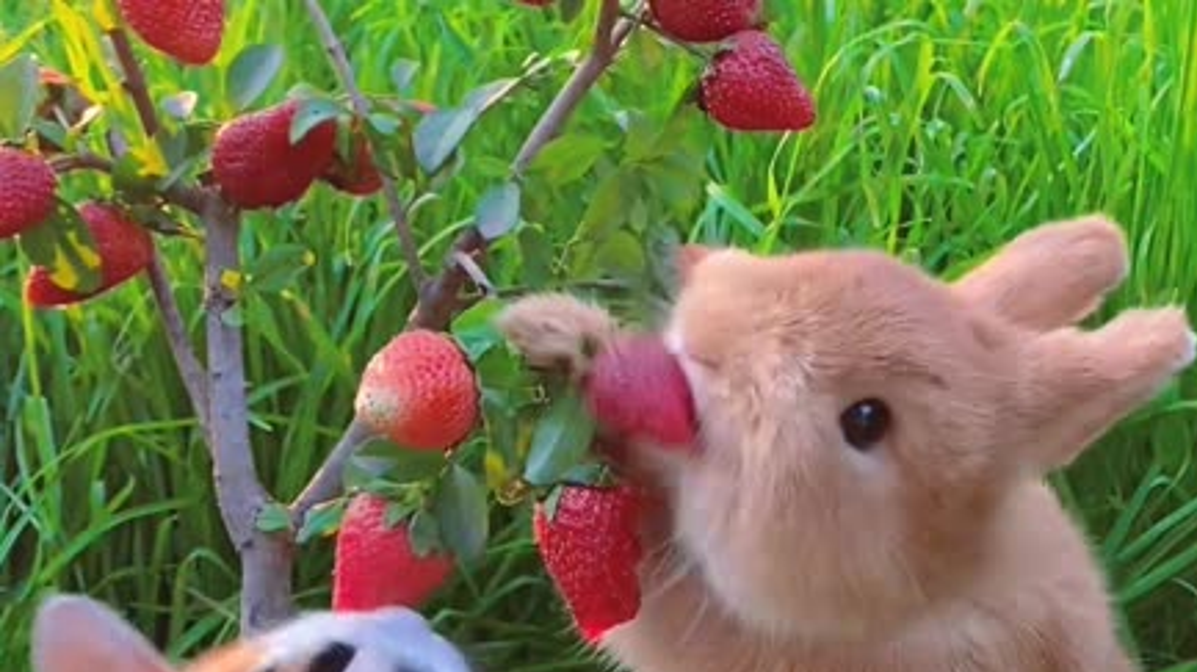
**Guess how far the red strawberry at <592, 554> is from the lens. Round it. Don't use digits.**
Thirty-three inches.

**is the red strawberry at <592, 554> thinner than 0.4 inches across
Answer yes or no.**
No.

